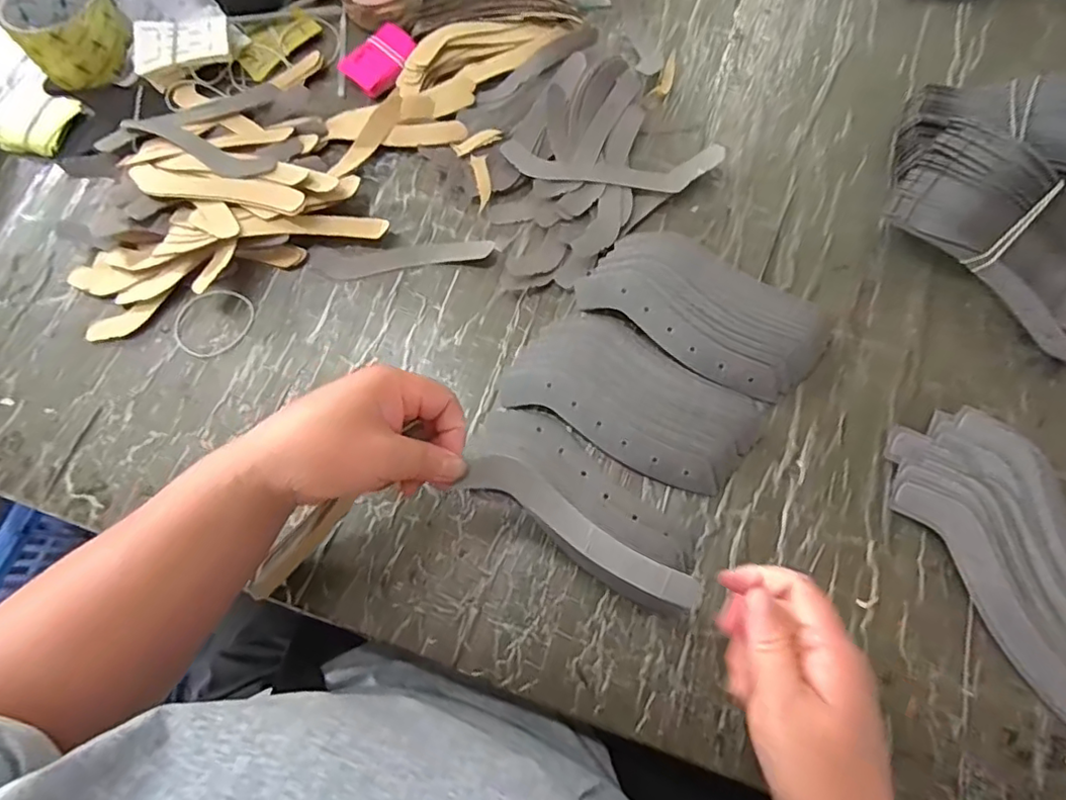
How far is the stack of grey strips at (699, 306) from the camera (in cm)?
44.6
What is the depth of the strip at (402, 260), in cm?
48.7
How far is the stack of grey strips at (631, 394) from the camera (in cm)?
43.0
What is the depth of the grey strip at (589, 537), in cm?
33.5
